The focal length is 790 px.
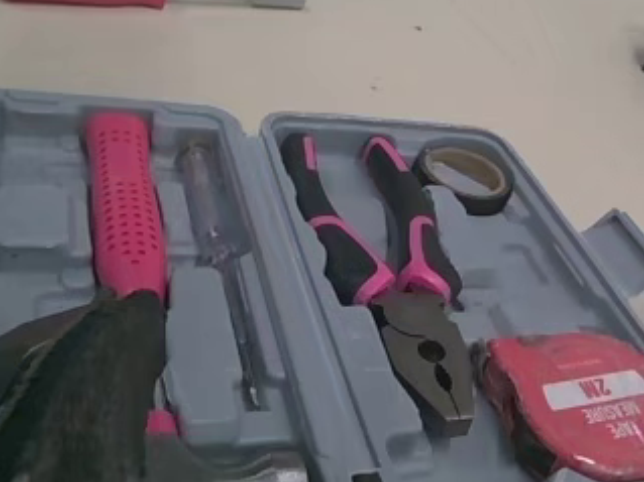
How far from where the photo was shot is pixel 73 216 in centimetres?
26.7

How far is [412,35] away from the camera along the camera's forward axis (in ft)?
1.682

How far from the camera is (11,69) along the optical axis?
365 millimetres

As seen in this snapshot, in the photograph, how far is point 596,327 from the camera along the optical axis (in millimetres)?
290

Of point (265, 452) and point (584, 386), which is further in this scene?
point (584, 386)

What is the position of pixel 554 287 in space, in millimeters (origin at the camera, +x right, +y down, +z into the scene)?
(91, 18, 306)

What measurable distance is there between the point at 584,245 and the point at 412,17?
0.268 m

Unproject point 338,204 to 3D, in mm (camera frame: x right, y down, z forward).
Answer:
(7, -14, 319)

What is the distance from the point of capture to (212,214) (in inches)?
11.46

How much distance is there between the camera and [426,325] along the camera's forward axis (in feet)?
0.872

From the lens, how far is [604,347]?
267mm

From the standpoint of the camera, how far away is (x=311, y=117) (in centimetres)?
35.1

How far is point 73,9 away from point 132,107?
139 millimetres

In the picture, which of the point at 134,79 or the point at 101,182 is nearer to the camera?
the point at 101,182

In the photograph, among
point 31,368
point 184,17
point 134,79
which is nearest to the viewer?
point 31,368

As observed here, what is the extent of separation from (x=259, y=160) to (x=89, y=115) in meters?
0.067

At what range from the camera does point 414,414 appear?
0.234 metres

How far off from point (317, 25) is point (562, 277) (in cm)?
24.6

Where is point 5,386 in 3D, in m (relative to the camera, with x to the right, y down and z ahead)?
(-0.027, 0.012, 0.070)

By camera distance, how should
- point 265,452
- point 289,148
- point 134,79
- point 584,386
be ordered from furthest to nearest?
point 134,79 > point 289,148 > point 584,386 > point 265,452

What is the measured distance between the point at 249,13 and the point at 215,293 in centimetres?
26.5

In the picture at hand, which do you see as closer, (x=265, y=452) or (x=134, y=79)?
(x=265, y=452)

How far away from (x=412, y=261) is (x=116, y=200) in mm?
104
